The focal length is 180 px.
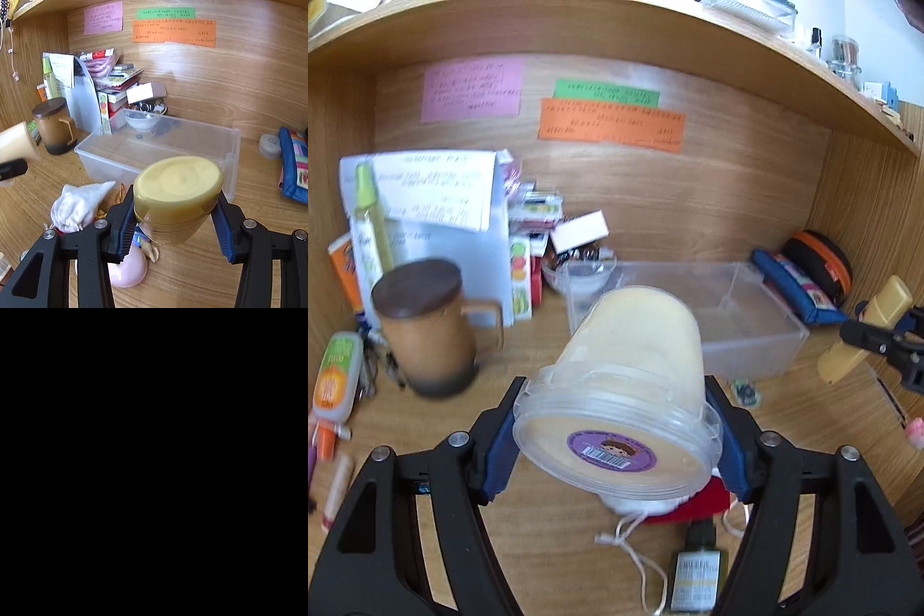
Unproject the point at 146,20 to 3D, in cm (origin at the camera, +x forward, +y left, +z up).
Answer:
(33.6, 2.7, 31.4)

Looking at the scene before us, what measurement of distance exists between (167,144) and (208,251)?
242 millimetres

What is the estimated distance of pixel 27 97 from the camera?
1.342 ft

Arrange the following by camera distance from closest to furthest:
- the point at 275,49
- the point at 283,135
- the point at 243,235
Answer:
the point at 243,235
the point at 275,49
the point at 283,135

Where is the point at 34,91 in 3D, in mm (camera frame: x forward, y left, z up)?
(423, 364, 177)

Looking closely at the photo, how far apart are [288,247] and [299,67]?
0.377 metres

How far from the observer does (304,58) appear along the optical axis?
22.7cm

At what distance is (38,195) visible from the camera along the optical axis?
29.4 cm

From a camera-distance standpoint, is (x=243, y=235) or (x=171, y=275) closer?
(x=243, y=235)

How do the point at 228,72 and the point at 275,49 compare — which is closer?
the point at 275,49

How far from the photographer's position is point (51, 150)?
37.4cm

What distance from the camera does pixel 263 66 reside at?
0.950 feet

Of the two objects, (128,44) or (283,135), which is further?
(128,44)

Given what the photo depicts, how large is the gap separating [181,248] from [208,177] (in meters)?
0.172

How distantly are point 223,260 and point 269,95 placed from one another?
342mm

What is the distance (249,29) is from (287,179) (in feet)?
0.978

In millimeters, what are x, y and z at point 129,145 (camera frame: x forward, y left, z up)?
(405, 57, 20)

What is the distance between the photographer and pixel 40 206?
0.899 ft

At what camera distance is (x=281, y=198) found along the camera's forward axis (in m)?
0.260

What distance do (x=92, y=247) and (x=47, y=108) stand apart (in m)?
0.359

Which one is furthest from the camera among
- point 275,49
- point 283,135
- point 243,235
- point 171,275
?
point 283,135

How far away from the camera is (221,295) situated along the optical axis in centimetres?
15.9

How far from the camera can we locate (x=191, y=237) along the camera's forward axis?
231 millimetres
